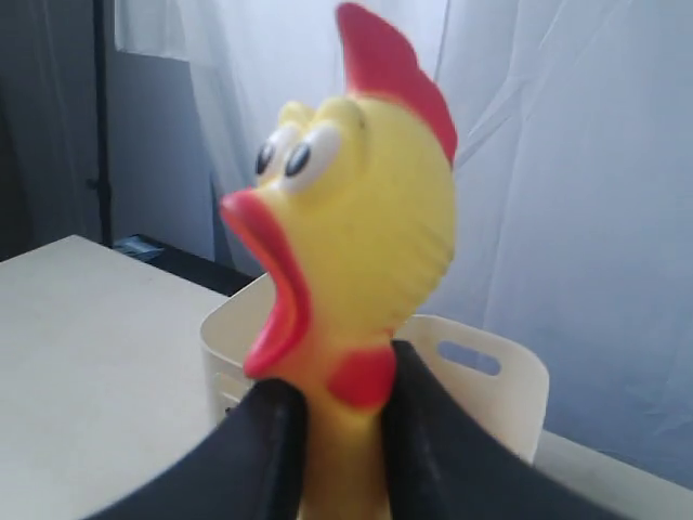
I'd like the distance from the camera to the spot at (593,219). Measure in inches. It's 27 in away.
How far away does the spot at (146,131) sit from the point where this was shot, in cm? 132 cm.
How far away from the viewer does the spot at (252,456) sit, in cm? Depth: 7 cm.
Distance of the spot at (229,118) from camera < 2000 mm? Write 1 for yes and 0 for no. 1
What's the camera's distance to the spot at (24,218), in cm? Its depth is about 179 cm.
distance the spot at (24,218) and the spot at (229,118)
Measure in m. Just about 1.13 m.
